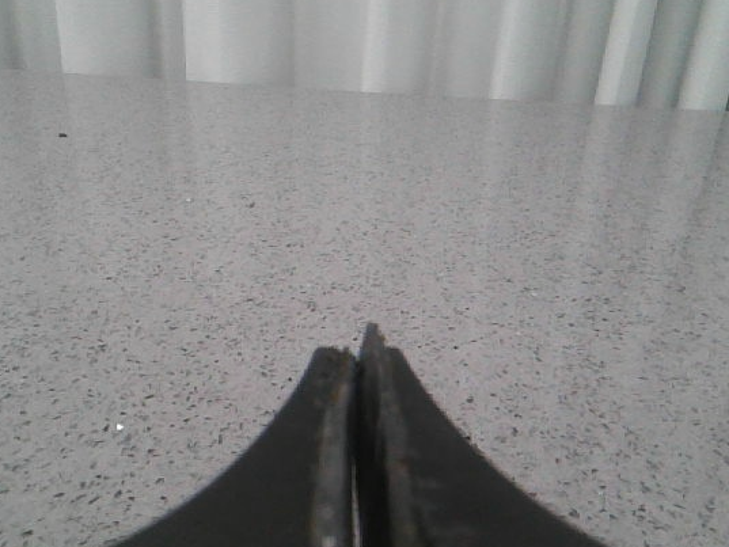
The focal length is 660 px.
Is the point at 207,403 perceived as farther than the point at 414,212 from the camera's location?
No

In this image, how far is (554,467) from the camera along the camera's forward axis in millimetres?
215

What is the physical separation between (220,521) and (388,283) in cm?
25.1

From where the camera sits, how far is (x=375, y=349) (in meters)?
0.12

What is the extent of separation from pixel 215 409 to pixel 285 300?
0.252 ft

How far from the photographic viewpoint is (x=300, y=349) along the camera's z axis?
0.26 m

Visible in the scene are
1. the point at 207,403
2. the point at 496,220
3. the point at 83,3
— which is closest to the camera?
the point at 207,403

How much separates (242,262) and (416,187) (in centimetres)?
15.1

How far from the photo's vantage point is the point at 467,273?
0.33 meters

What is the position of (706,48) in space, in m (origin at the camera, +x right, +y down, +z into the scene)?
(0.340, -0.224, 0.660)

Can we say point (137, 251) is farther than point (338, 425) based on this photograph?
Yes

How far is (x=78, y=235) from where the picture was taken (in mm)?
343

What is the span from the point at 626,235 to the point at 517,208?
2.55 inches

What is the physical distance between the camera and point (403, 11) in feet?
2.11

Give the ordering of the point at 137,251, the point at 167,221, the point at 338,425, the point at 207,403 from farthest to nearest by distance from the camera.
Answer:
the point at 167,221 → the point at 137,251 → the point at 207,403 → the point at 338,425

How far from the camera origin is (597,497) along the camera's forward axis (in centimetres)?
20.5

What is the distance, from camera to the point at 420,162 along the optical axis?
0.48 m

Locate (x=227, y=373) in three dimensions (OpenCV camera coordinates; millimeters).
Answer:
(-50, 37, 247)

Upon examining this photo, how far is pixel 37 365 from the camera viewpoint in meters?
0.24

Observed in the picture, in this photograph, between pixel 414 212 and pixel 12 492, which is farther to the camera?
pixel 414 212

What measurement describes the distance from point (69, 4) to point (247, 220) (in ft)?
1.37

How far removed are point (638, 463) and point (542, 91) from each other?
21.11 inches

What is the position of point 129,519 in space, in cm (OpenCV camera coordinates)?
(-6.5, 6.7, 18.8)
